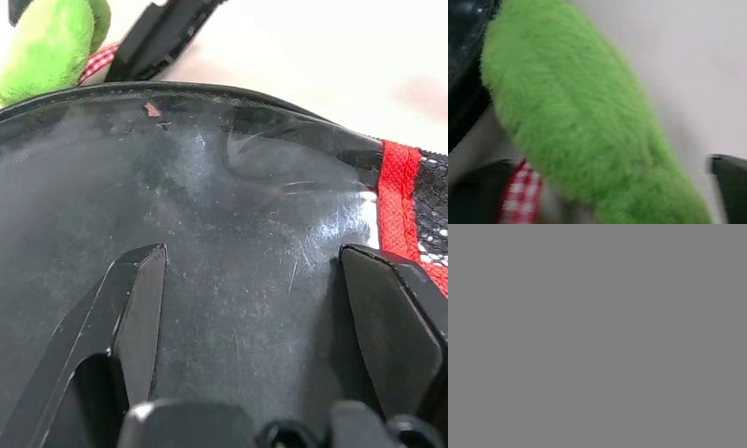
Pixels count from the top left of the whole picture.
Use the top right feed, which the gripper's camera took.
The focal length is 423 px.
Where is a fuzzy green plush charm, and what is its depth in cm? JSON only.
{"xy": [590, 153], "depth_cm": 8.5}
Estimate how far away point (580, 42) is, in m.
0.093
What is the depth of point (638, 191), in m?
0.085
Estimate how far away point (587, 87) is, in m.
0.089
